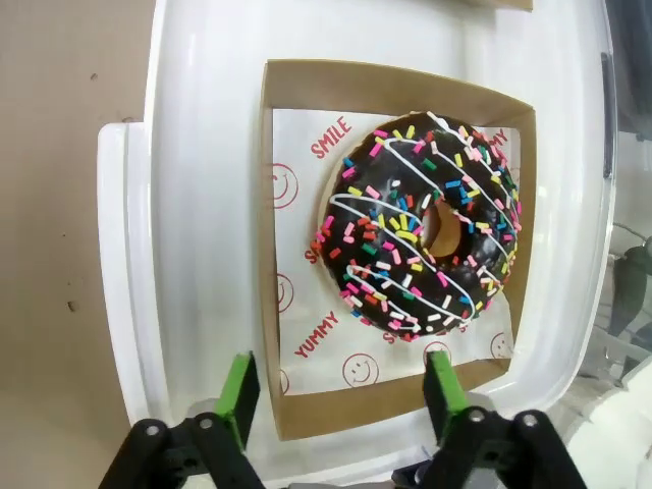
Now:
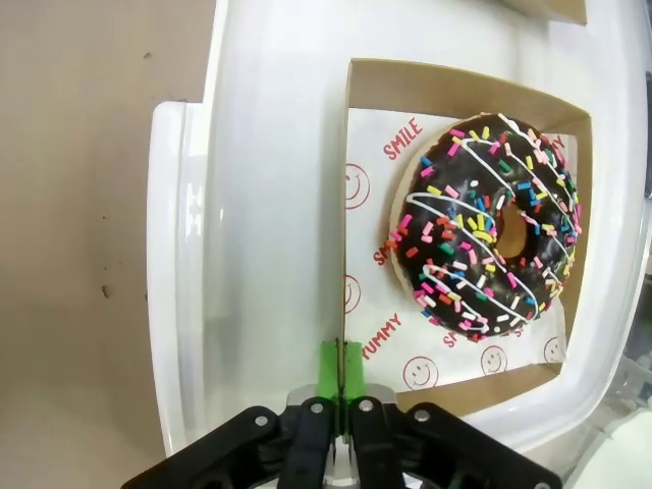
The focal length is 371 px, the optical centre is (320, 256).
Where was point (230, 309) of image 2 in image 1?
[188, 315]
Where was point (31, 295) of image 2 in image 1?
[4, 315]
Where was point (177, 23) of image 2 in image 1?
[120, 42]
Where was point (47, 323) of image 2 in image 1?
[21, 340]
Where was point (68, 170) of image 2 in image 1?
[28, 193]
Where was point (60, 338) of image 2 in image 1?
[34, 354]
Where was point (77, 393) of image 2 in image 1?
[55, 406]
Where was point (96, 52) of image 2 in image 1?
[46, 76]
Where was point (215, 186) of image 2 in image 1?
[163, 199]
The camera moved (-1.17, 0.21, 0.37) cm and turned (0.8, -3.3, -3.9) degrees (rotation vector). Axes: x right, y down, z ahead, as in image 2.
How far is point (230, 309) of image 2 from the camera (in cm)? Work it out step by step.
Match in image 1: (188, 315)
Lens distortion: too large to triangulate
Depth ≈ 14.3 cm
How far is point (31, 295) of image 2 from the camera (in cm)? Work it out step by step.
Match in image 1: (4, 315)
Lens distortion: too large to triangulate
Depth ≈ 13.4 cm
